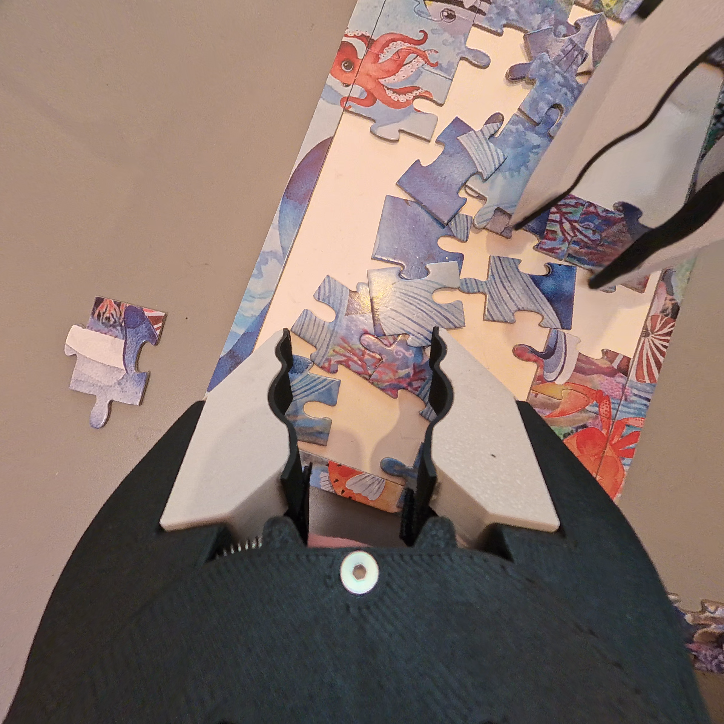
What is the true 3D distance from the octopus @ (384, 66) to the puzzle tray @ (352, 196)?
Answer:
Approximately 70 mm.
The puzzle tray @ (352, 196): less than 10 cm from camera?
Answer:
no
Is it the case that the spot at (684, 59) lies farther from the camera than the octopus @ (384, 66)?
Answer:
no
